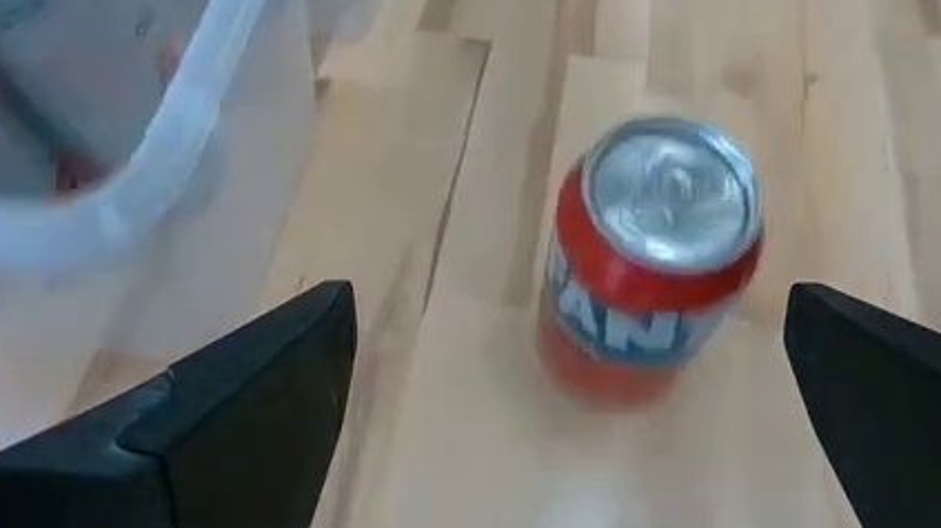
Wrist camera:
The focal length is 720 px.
**Question:** from the fingertips, is the red soda can under 0.21 m away
Yes or no?
**Answer:** Yes.

